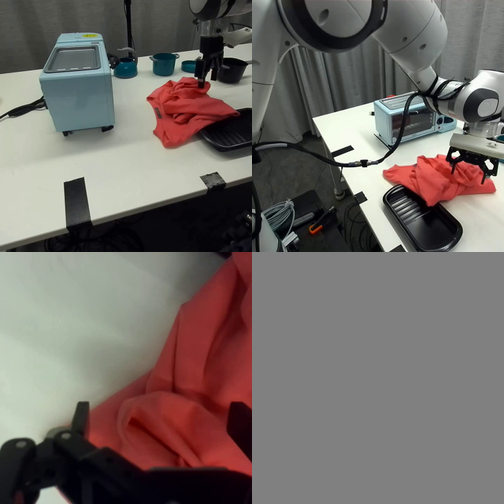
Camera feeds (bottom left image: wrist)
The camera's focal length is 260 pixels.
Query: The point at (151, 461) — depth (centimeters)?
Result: 19.5
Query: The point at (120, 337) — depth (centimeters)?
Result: 22.2
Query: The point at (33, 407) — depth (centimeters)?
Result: 22.5
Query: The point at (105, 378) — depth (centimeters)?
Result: 22.7
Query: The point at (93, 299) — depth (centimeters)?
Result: 21.5
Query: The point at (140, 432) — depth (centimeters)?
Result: 20.0
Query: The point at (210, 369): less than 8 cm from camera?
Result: No.
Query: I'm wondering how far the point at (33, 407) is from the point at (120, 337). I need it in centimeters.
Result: 10.0
